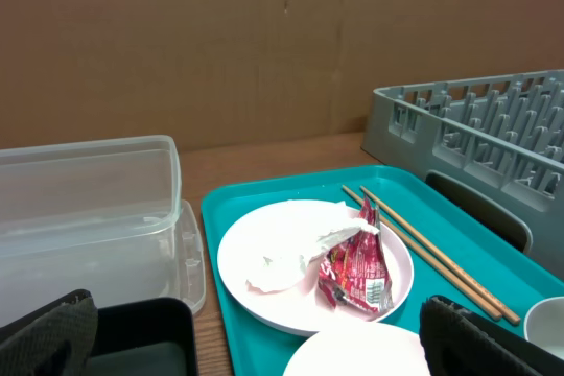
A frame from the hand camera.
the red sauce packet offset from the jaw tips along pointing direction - 16 centimetres
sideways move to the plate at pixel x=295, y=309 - 3 centimetres right
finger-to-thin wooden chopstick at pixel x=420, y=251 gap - 31 centimetres
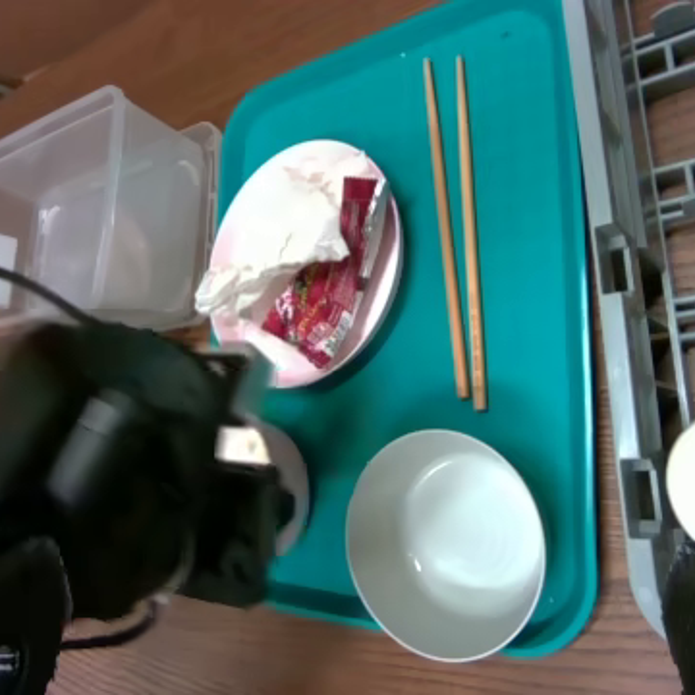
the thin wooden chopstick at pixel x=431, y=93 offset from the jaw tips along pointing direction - 39 centimetres
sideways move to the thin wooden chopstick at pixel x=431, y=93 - 4 centimetres right
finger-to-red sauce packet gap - 35 centimetres
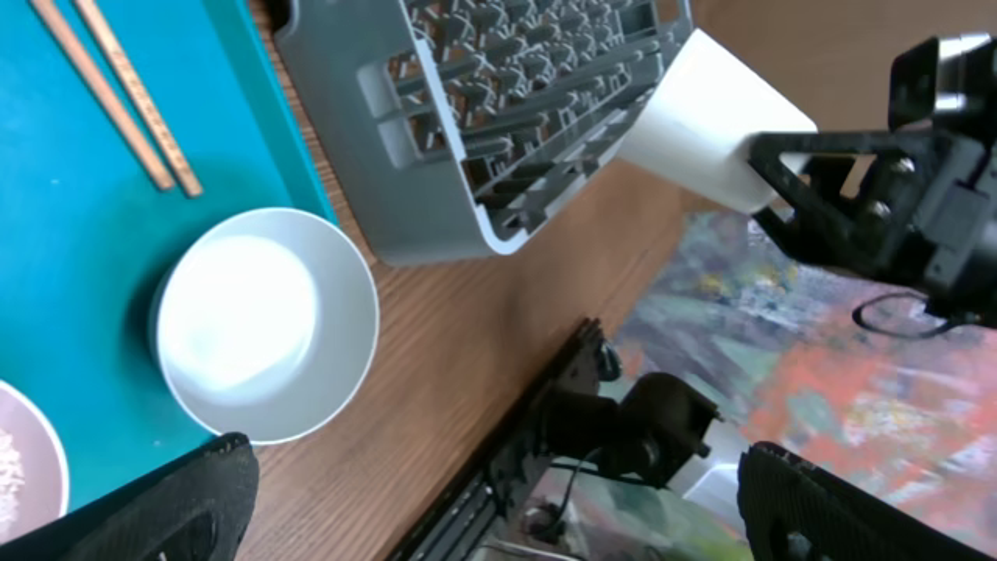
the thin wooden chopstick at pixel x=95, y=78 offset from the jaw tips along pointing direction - 18 centimetres
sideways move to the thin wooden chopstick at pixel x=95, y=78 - 18 centimetres left
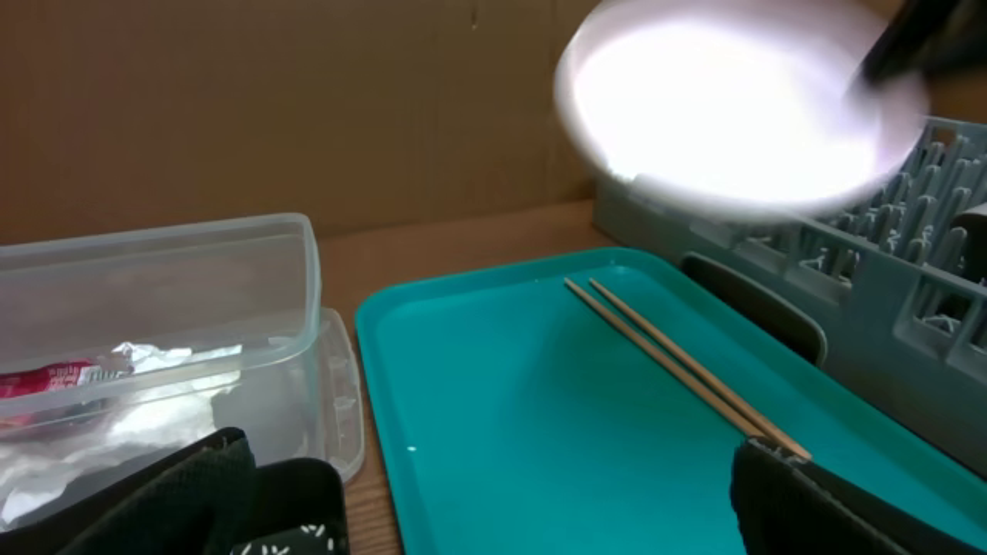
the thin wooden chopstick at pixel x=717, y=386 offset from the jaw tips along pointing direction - 22 centimetres
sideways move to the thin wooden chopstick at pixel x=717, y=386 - 16 centimetres right
